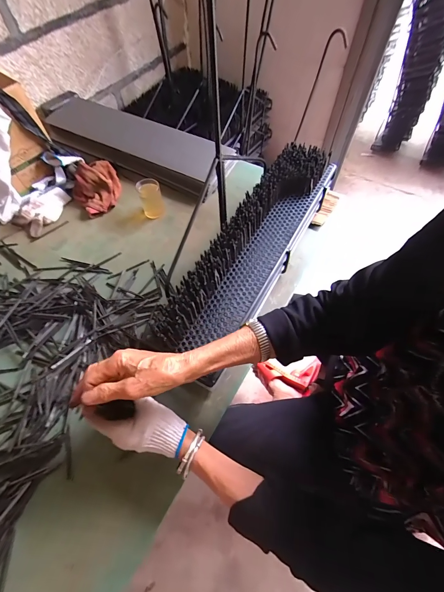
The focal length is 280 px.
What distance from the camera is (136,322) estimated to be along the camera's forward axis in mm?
590

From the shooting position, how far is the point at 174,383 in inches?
13.86

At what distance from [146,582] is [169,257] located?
3.083ft

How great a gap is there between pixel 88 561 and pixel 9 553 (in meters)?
0.116

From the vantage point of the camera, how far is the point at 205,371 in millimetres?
375

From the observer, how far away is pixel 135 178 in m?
0.847

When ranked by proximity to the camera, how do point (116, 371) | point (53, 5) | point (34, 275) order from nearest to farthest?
point (116, 371), point (34, 275), point (53, 5)

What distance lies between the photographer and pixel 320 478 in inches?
18.45

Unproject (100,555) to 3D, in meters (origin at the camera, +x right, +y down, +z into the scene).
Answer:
(-0.178, 0.380, 0.413)

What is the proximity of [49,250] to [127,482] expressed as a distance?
56.5cm

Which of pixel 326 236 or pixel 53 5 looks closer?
pixel 53 5

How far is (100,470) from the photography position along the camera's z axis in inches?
18.32

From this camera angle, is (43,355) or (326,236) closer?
(43,355)

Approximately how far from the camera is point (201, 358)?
0.367m

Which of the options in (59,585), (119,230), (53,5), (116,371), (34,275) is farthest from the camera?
(53,5)

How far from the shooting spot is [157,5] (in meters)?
1.046

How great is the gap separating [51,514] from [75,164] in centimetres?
79.6

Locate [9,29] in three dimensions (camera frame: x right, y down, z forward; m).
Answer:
(-0.648, -0.813, 0.861)

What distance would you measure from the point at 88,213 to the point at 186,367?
59.5 centimetres

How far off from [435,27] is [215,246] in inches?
60.76

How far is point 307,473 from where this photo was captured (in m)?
0.479

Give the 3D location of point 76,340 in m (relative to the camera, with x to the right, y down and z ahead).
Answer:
(-0.292, 0.089, 0.567)
